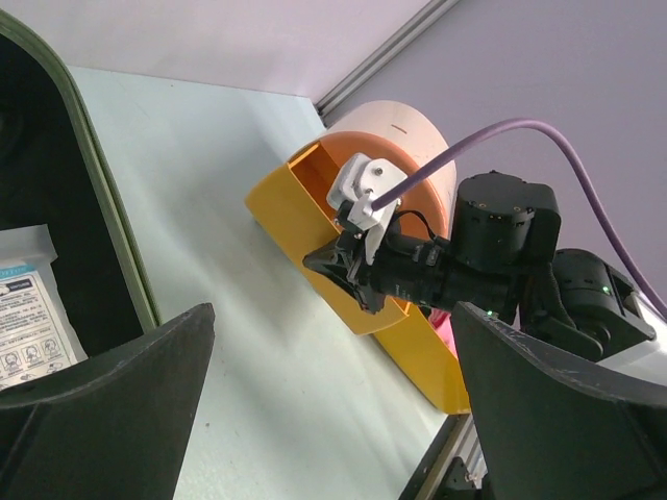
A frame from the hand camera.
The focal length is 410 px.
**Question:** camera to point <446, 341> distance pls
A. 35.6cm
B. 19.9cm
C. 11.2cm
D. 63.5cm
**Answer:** D

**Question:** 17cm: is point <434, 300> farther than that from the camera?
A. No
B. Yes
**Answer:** B

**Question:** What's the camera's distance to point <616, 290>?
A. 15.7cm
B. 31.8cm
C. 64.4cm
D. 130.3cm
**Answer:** B

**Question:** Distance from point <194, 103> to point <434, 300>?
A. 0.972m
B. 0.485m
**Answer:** B

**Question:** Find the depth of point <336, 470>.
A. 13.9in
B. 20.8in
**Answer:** B

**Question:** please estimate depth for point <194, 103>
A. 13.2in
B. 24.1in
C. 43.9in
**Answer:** B

